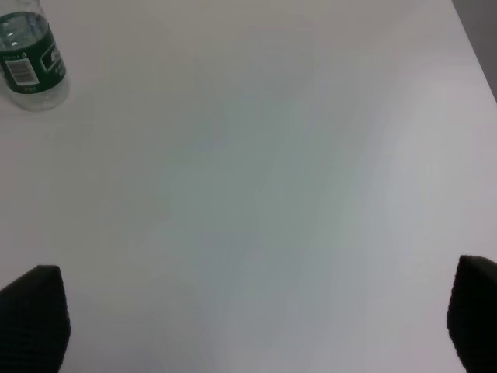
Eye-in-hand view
Input: quick check: the green label at pixel (32, 69) left or right of the tool tip
Output: left
Input: Hand frame: the green label at pixel (32, 69)'s up/down offset from the tool axis? Say it as you would aloud.
Output: up: thirteen millimetres
Input: how far till the fingertips are even with the green label at pixel (32, 69)
Say it as you would aloud.
Output: two hundred ninety-four millimetres
